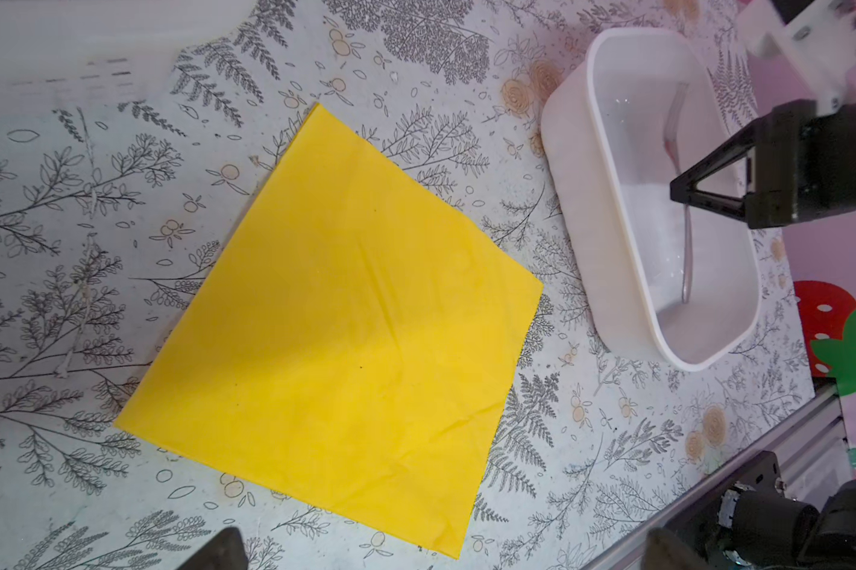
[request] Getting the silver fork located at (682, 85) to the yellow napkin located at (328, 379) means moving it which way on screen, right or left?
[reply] left
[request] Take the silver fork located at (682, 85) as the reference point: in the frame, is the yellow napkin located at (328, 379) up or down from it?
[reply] down
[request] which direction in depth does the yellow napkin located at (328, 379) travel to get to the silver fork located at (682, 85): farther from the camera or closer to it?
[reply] farther
